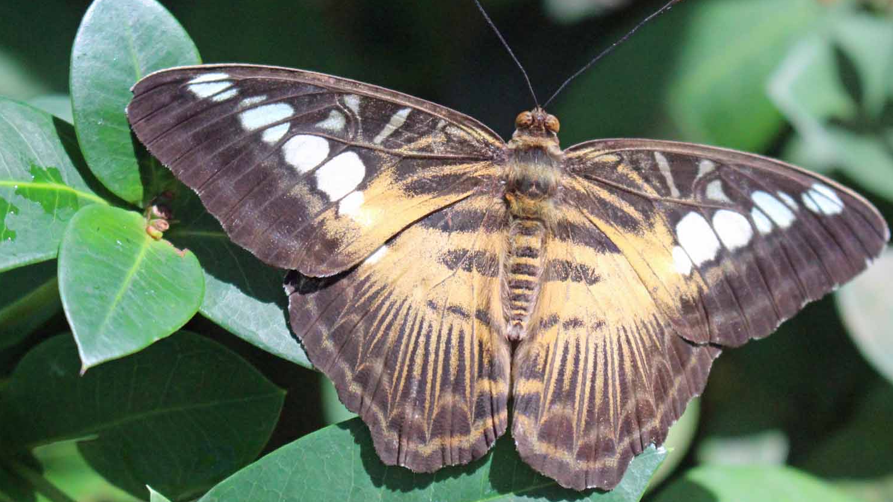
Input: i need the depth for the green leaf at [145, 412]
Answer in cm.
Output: 19.1 cm
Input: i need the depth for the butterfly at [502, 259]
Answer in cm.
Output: 21.3 cm
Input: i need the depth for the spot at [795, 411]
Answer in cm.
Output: 27.8 cm
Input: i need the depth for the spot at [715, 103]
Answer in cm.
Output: 27.8 cm
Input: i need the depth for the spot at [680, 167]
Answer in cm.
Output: 20.8 cm
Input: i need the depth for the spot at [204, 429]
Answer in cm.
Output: 18.9 cm
